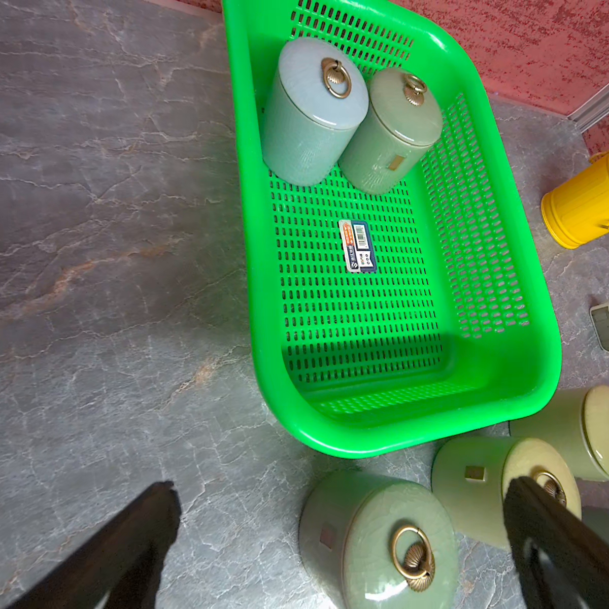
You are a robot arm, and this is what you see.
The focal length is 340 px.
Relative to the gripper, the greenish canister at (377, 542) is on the right.
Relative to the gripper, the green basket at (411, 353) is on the right.
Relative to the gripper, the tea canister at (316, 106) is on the left.
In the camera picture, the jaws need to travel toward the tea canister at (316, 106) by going up.
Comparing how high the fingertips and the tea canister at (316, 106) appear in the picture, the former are lower.
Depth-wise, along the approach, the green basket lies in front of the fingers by 22.4 centimetres.
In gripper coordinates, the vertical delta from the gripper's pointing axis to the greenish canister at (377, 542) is 11.0 centimetres down.
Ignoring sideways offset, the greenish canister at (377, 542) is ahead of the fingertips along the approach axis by 5.2 centimetres.
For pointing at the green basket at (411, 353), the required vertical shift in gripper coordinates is down.
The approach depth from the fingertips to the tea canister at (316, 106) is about 23.8 centimetres.
